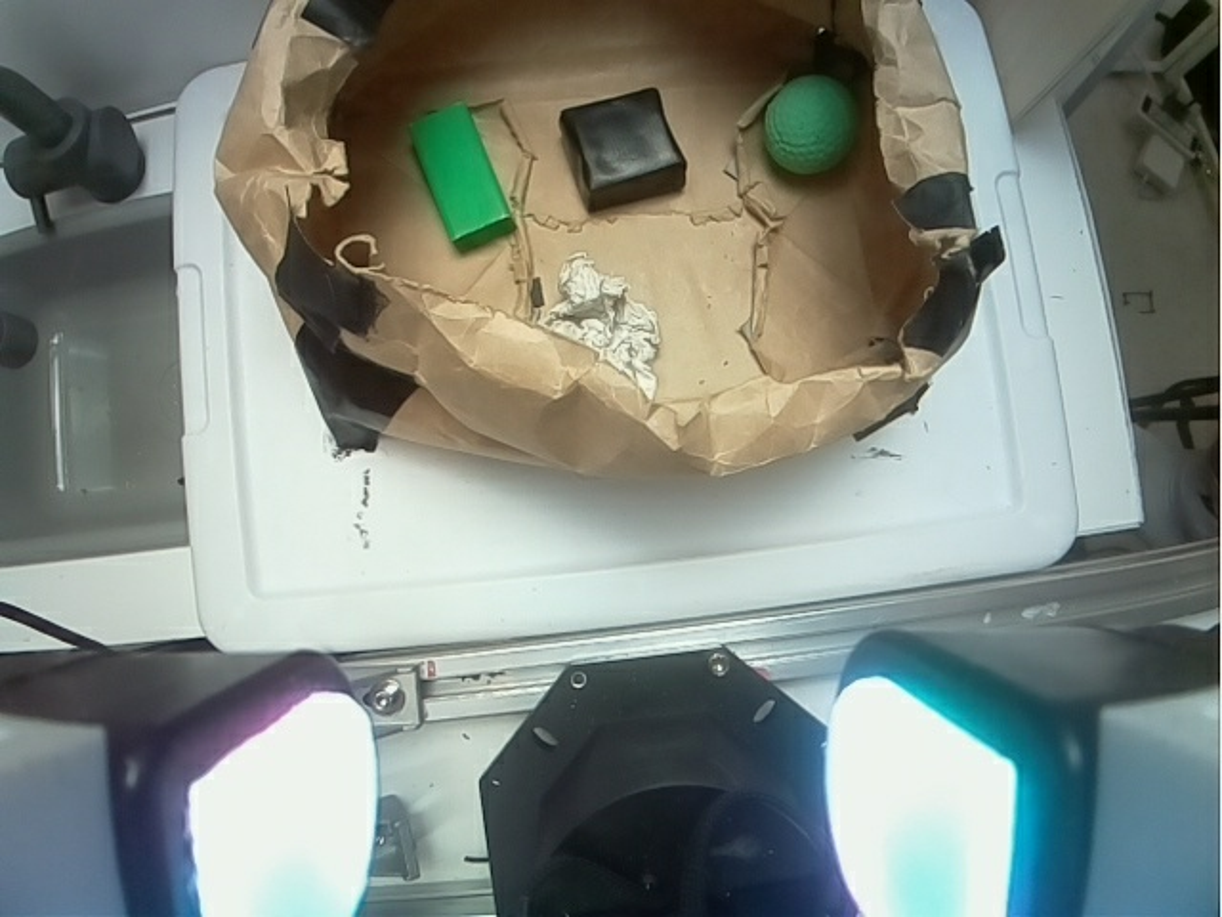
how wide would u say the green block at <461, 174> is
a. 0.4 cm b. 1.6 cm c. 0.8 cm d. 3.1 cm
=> d.
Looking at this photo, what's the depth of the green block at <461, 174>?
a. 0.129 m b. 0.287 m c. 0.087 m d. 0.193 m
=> b.
